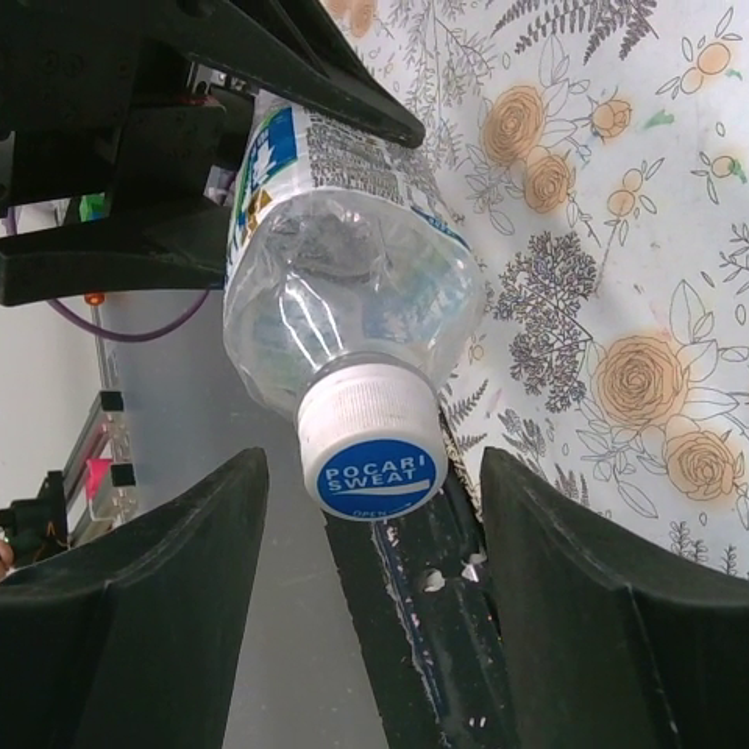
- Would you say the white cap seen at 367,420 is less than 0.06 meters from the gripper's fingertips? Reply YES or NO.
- YES
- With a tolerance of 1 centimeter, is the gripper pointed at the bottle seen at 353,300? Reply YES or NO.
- NO
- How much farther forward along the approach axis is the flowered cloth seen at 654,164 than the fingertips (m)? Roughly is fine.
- About 0.15 meters along the axis.
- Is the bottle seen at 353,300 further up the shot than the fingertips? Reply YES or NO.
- YES.
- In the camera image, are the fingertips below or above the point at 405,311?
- The fingertips appear below the point at 405,311 in the camera image.
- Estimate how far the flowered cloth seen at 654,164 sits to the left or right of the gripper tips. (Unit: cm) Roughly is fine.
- Approximately 11 centimeters right.
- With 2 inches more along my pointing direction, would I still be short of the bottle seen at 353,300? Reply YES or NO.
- NO
